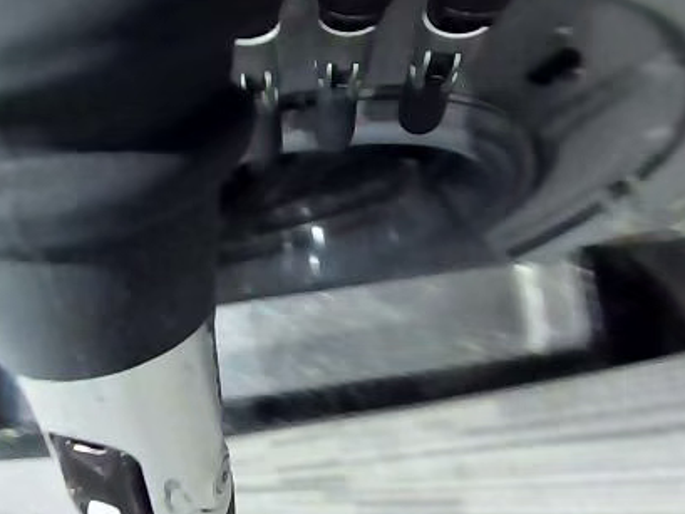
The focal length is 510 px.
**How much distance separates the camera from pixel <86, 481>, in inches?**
3.0

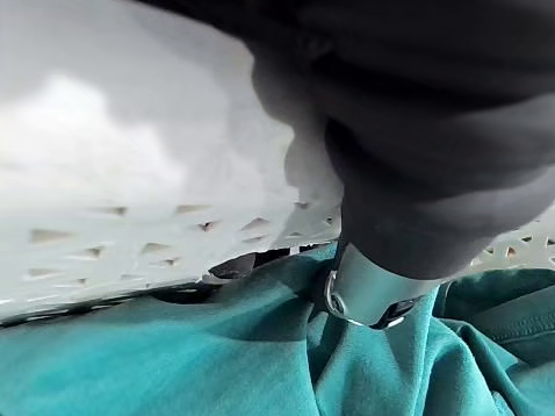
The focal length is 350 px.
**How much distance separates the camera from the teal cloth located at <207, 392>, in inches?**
3.6

